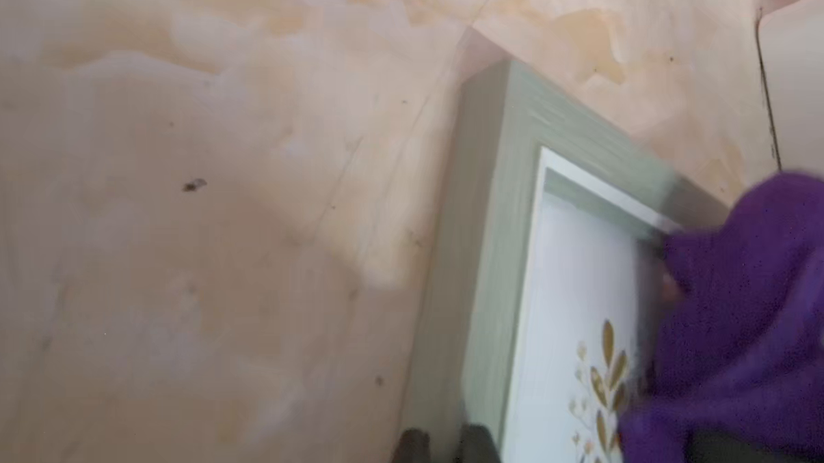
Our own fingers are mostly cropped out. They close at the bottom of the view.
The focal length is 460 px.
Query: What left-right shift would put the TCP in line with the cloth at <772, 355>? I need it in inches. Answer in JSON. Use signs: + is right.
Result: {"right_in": 3.7}
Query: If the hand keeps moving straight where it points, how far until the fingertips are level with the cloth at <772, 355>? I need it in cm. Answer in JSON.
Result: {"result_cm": 3.2}
